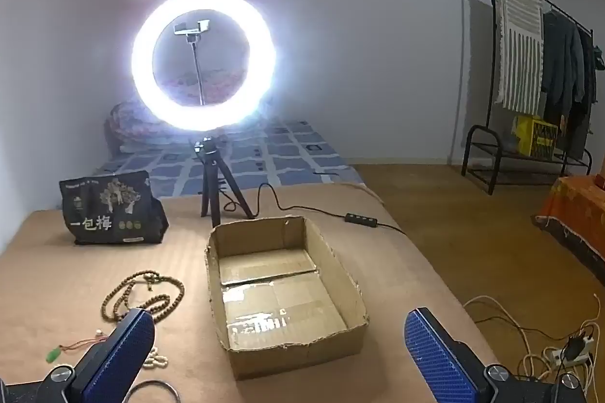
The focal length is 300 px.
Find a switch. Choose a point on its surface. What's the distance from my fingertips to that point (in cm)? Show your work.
Where the fingertips would meet: pixel (282, 305), depth ≈ 12.9 cm
Switch: pixel (361, 219), depth ≈ 60.6 cm
Ahead = object depth - fingertip depth = 60.6 - 12.9 = 47.7 cm
Right of the fingertips ≈ 16.9 cm
Down from the fingertips ≈ -4.4 cm
Total distance = √(ahead² + right² + down²) = √(47.7² + 16.9² + (-4.4)²) = 50.8 cm
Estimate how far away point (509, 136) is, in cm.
146.5
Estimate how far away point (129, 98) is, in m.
1.109
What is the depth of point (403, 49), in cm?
152.9
